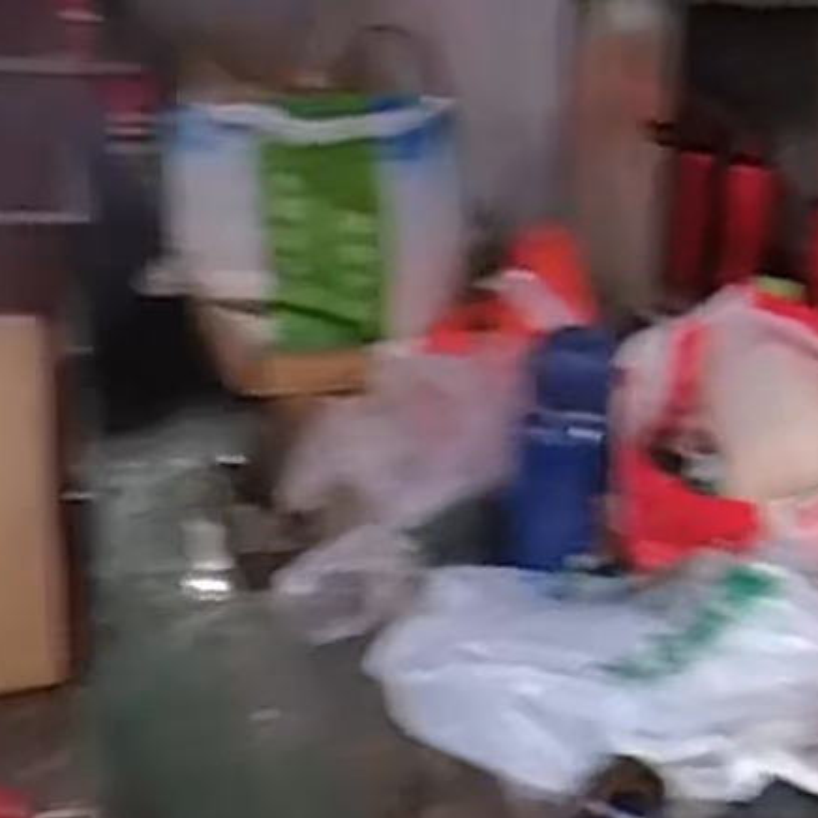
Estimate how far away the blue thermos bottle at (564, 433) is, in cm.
98.8
